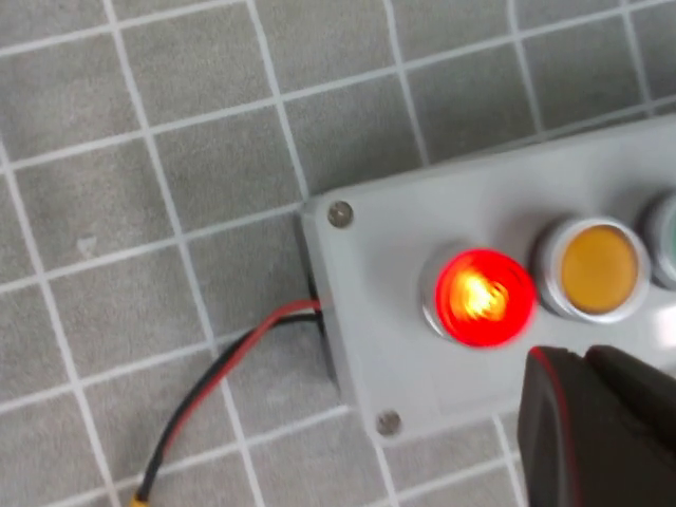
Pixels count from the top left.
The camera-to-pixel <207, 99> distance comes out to 26.6 centimeters.
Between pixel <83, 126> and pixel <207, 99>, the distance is 5.0 centimeters.
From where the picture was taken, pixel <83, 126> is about 26.1 centimeters away.
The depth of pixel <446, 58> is 27.7 centimeters.
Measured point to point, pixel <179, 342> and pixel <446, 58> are 16.4 centimeters apart.
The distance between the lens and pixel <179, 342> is 26.1 centimeters.
